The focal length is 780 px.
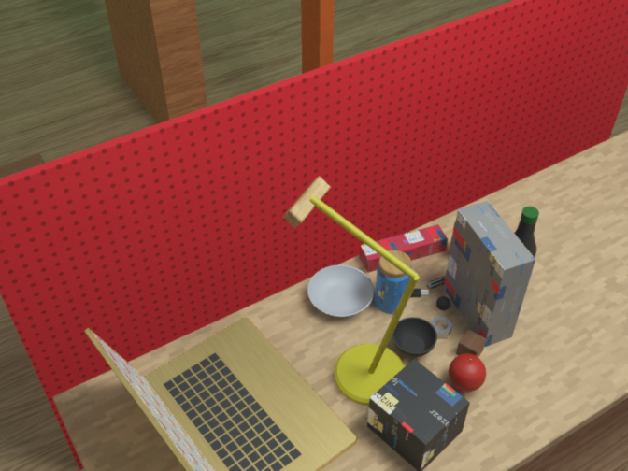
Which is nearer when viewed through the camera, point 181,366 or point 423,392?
point 423,392

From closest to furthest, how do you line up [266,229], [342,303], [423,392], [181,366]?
[423,392]
[181,366]
[342,303]
[266,229]

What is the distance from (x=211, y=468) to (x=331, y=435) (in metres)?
0.209

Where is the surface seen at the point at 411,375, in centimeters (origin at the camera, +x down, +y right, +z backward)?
(23.7, 16.5, -132.5)

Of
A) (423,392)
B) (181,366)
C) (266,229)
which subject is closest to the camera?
(423,392)

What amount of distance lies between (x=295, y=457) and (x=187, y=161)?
67.0 centimetres

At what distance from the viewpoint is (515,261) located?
4.365 feet

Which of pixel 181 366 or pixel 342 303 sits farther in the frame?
pixel 342 303

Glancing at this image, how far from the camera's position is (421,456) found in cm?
126.7

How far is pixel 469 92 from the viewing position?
2.015m

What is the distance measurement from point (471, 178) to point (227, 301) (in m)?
0.801

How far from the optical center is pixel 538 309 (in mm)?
1541

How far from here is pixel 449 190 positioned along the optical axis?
88.74 inches

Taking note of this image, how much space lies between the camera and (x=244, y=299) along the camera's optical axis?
2.061m

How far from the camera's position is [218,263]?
191.1cm

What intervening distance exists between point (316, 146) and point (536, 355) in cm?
70.4

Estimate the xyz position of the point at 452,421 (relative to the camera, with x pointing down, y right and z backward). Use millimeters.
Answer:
(304, 226, -1276)

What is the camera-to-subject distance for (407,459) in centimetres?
130.9

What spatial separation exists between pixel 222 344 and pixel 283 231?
55.1cm

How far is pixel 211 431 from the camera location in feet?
4.410

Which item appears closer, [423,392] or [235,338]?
[423,392]

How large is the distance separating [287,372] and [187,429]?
0.669 feet

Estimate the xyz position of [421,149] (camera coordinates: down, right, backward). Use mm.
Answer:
(-226, 285, -2063)
